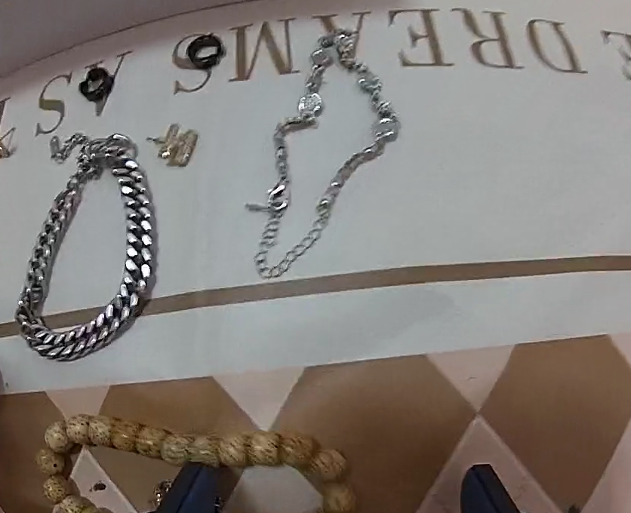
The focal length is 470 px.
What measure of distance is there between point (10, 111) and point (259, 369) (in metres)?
0.156

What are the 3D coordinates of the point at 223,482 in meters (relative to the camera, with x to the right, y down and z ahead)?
(-0.028, 0.064, 0.121)

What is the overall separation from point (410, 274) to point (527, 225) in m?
0.041

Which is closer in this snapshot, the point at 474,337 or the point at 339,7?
the point at 474,337

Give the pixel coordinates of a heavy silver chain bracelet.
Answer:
[92, 262]

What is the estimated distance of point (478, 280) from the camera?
131 millimetres

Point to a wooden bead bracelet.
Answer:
(204, 450)

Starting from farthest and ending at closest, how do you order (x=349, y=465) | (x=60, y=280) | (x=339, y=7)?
(x=339, y=7)
(x=60, y=280)
(x=349, y=465)

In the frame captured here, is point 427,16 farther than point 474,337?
Yes

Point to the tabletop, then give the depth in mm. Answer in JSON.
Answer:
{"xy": [530, 443], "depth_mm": 118}

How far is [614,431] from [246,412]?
11.5 cm

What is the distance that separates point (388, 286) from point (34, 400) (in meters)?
0.122

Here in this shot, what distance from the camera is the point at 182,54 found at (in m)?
0.160

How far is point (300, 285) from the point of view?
5.29 inches

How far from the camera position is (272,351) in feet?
0.427

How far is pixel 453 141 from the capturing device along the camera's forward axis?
0.143m

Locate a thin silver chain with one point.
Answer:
(333, 142)

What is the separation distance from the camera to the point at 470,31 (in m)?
0.156

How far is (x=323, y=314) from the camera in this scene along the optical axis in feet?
0.433

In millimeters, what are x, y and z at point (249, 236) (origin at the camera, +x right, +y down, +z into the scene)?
(-20, -6, 139)

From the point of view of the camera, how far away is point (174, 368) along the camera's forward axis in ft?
0.429
